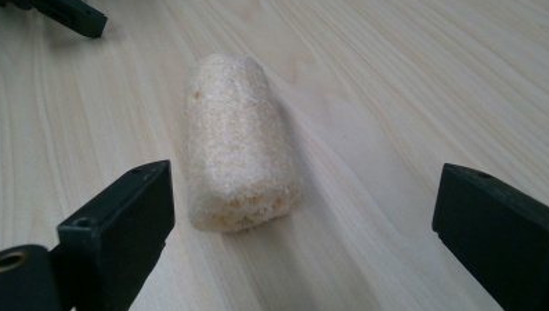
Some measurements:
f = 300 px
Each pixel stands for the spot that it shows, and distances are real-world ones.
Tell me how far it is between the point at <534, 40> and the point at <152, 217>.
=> 10.7 inches.
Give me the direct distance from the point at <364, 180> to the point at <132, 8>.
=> 9.4 inches.
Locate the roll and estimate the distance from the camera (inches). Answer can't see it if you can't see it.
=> <239, 152>, 4.7 inches
